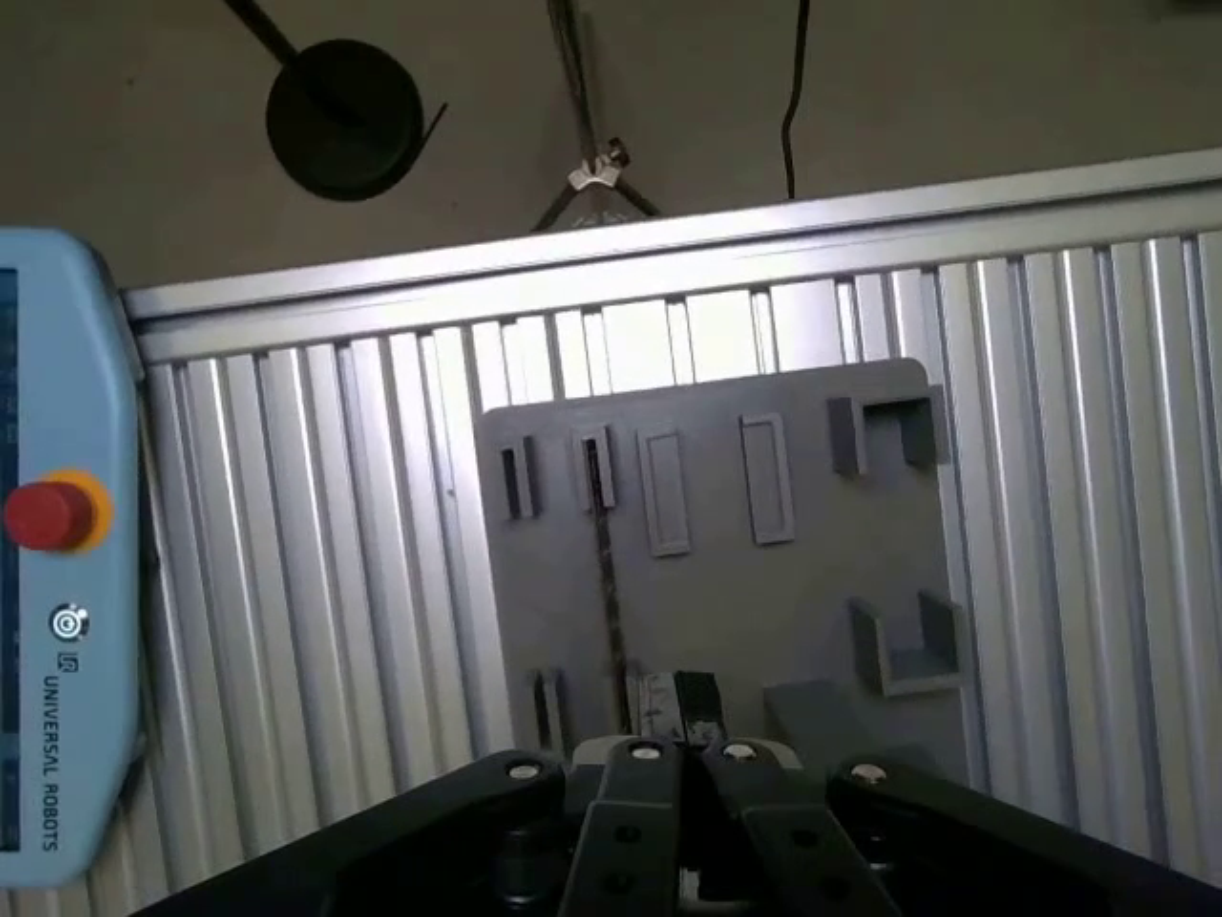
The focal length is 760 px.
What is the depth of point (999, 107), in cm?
111.7
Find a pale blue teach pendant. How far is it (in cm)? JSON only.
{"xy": [56, 574], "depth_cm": 32.8}
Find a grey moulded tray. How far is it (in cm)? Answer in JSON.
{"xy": [766, 593], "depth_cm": 34.7}
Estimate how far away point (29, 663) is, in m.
0.33
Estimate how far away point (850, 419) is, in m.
0.31
